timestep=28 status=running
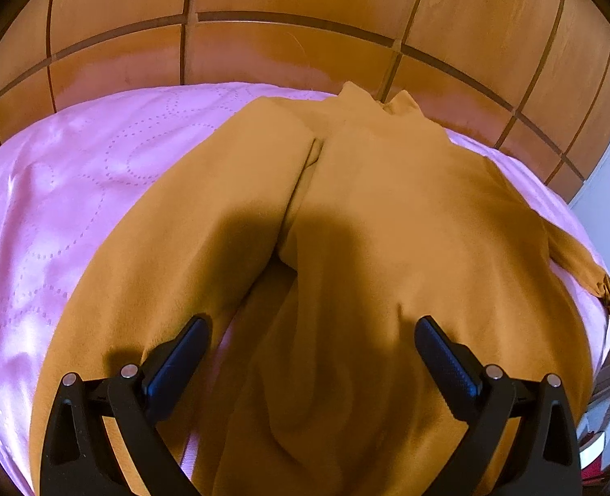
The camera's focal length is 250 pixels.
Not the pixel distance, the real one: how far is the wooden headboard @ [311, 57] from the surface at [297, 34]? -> 5.5 cm.
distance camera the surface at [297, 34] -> 31.6 cm.
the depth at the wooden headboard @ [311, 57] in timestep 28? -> 35.7 cm.
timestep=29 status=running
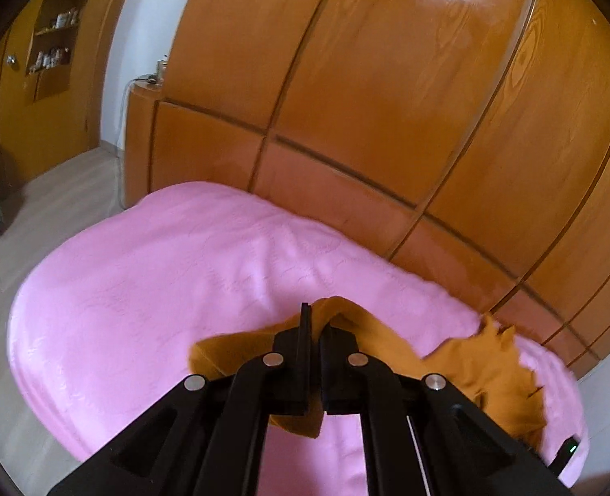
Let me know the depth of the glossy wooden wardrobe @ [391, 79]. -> 39.0 cm.
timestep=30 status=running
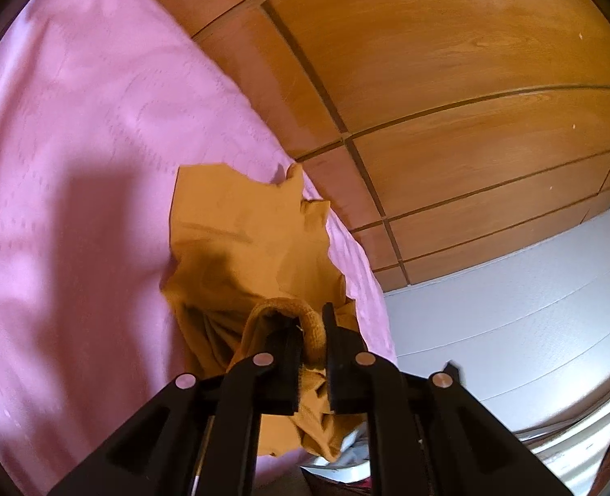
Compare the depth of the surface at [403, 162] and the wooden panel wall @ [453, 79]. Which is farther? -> The surface at [403, 162].
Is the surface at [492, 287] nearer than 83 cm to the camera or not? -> No.
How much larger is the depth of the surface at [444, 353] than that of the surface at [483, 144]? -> 63.3 cm.
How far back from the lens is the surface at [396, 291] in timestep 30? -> 142.0 cm.
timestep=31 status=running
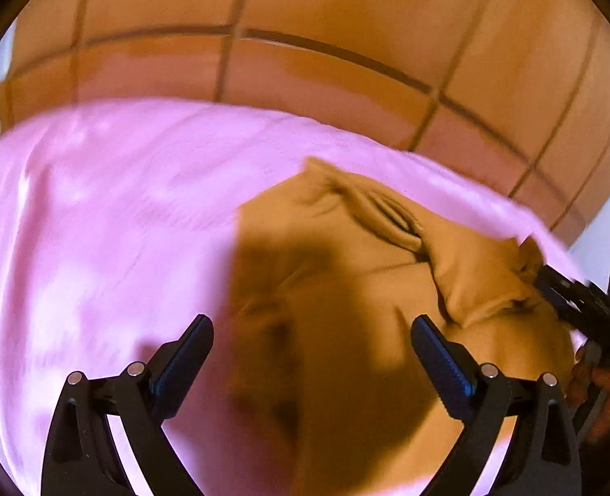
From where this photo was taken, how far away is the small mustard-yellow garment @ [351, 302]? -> 13.4 cm.
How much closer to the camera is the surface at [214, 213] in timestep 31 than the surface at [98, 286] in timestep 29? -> 6.7 cm.
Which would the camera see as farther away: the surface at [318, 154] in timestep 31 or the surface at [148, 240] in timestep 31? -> The surface at [318, 154] in timestep 31.
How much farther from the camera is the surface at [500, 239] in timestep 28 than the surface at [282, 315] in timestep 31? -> 5.5 cm.
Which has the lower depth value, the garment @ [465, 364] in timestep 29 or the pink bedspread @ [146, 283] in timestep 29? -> The pink bedspread.
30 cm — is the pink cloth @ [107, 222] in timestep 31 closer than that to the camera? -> Yes.
